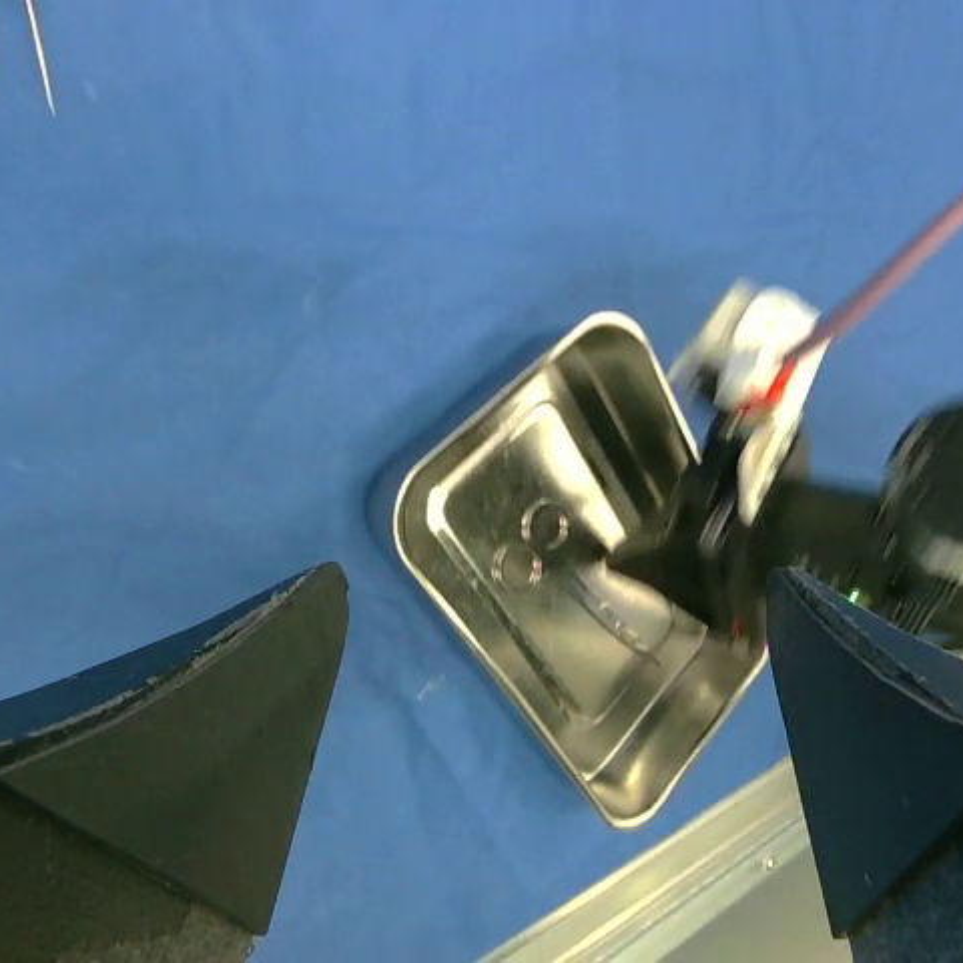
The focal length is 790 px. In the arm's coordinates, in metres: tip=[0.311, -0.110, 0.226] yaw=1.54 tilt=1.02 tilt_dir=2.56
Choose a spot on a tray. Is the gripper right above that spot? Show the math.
Tray: pixel (512, 512)
Spot straight below the gripper: (238, 501)
Offset right in the picture ≈ 0.131 m
Offset up in the picture ≈ -0.011 m
Picture right, in the arm's axes = (cos(yaw), sin(yaw)) = (cos(1.54), sin(1.54)) = (0.031, 1.000)
Picture up, in the arm's axes = (-sin(yaw), cos(yaw)) = (-1.000, 0.031)
Move = offset right × picture right + offset up × picture up = 0.131 × (0.031, 1.000) + (-0.011) × (-1.000, 0.031) = (0.015, 0.131) m
Goal = tip + move = (0.311, -0.110) + (0.015, 0.131) = (0.326, 0.021) m
Length of the move = √(0.015² + 0.131²) = 0.132 m
Lined up (within 0.02 m)? 0.132 ≥ 0.02, so no
